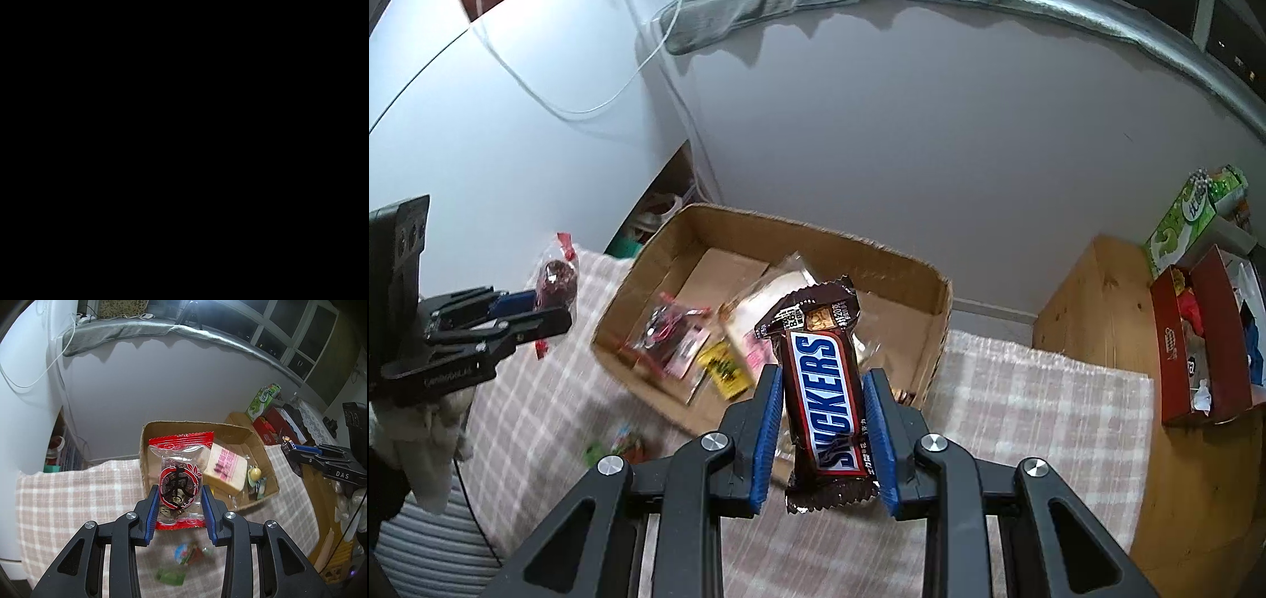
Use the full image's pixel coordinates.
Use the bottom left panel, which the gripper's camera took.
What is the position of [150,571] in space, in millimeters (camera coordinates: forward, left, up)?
(163, 48, -190)

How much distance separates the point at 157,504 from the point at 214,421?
890mm

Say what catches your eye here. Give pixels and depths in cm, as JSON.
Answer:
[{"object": "red date packet", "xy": [181, 483], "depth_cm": 10.5}, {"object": "cardboard box", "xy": [261, 454], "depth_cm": 29.0}, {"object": "bread pack", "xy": [226, 469], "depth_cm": 25.4}]

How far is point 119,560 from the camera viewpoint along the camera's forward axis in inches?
1.69

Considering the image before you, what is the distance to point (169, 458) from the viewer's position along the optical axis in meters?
0.11

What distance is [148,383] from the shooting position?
0.55 meters

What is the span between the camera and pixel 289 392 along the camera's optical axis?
833 millimetres

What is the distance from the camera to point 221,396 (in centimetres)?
74.1

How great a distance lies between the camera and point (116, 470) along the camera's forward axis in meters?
0.24

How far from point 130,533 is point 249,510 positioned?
10.96 inches

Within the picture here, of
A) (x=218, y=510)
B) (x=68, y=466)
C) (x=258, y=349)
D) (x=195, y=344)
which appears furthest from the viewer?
(x=258, y=349)

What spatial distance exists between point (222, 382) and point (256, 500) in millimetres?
612

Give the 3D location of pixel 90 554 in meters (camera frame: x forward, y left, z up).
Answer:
(0.043, 0.043, -0.048)

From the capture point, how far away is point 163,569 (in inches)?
6.67

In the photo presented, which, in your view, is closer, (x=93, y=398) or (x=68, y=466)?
(x=93, y=398)

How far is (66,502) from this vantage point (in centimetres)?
18.1

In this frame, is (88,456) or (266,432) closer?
(266,432)

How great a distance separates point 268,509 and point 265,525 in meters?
0.28
